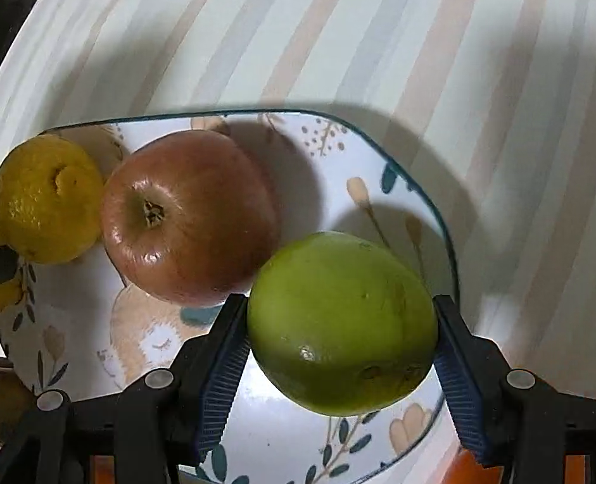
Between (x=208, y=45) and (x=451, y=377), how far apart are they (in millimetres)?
195

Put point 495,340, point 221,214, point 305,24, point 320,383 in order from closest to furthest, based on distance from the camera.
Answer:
point 320,383, point 221,214, point 495,340, point 305,24

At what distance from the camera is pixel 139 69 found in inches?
8.12

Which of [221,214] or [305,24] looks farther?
[305,24]

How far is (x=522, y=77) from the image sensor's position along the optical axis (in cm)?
14.3

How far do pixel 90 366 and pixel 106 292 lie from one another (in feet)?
0.152

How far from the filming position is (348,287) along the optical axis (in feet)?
0.317

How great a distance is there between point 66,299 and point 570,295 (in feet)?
0.856

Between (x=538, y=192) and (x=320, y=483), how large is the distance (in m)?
0.149

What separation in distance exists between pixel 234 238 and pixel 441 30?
0.440 ft

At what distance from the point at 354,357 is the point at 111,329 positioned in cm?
15.3

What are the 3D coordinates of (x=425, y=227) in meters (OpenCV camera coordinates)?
(0.043, -0.005, 0.128)

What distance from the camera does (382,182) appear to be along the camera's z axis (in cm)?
13.5

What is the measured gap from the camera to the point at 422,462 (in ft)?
0.489

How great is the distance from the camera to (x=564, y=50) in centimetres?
13.6

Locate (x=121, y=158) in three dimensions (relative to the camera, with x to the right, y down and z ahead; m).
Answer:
(-0.091, -0.040, 0.184)

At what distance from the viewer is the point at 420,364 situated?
9.6 cm

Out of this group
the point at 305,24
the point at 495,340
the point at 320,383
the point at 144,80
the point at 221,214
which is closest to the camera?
the point at 320,383

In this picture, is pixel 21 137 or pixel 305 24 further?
pixel 21 137

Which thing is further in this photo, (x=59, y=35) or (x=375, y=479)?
(x=59, y=35)

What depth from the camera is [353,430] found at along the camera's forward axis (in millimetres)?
143

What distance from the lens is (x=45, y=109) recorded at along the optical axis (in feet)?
0.770

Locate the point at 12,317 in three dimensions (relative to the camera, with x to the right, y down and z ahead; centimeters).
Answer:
(-19.1, 5.5, 20.6)
